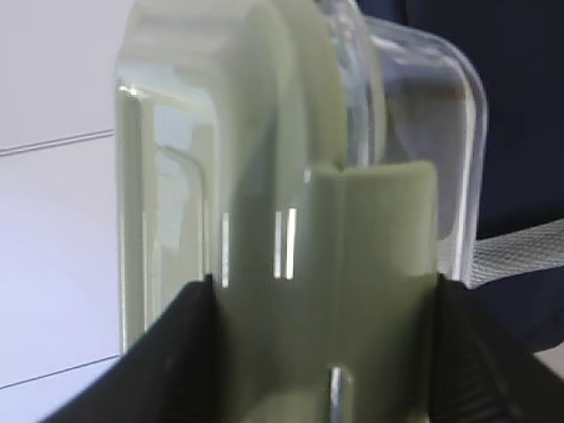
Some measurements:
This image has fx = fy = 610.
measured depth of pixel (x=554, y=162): 20 centimetres
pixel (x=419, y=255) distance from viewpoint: 10 centimetres
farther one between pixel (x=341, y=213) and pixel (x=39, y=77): pixel (x=39, y=77)
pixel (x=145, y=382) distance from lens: 8 centimetres
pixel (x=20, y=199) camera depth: 84 centimetres
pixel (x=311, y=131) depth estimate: 9 centimetres
